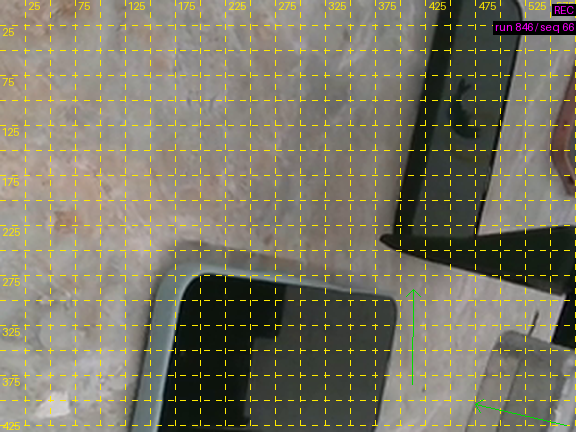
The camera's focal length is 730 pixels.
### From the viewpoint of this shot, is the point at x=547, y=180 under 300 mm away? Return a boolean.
false

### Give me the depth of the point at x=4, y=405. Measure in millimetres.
I'd say 198 mm.

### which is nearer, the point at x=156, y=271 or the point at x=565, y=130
Pretty sure it's the point at x=156, y=271.

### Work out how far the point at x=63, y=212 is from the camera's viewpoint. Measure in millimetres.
Close to 209 mm.

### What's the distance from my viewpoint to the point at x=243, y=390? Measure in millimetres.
264 mm.

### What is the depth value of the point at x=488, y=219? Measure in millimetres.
The depth is 439 mm.

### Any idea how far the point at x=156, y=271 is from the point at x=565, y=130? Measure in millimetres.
I'd say 359 mm.

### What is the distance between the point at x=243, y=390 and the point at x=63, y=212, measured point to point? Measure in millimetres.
Around 98 mm.

